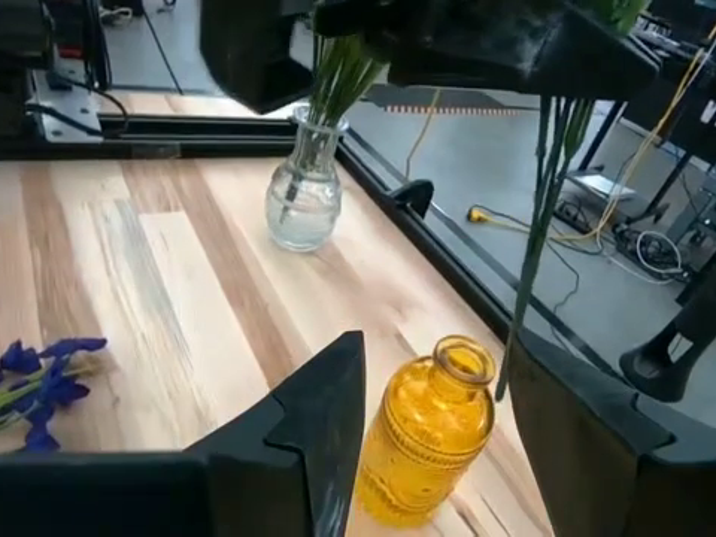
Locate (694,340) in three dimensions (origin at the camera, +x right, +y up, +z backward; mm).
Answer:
(1209, -260, -1629)

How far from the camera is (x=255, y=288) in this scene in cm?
43.9

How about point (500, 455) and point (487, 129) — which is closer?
point (500, 455)

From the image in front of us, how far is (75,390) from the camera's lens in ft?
1.045

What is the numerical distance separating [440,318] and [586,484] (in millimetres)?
401

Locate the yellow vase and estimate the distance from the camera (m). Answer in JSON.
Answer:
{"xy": [433, 434], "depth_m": 0.247}

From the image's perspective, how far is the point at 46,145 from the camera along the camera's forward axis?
0.506 metres

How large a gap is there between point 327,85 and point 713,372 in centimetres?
231.9

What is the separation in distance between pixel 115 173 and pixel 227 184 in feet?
0.372

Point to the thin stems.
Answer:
(536,239)

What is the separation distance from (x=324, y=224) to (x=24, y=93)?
309mm

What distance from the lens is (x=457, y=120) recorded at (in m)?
3.607

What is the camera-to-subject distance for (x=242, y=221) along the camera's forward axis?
512 mm

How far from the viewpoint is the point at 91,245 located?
0.434 m

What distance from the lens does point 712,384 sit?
1910 millimetres

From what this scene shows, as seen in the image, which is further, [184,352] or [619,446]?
[184,352]

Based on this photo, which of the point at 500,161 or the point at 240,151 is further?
the point at 500,161

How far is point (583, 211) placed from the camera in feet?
9.369

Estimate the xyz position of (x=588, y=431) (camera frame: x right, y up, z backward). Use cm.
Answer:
(3.4, -2.4, -6.9)
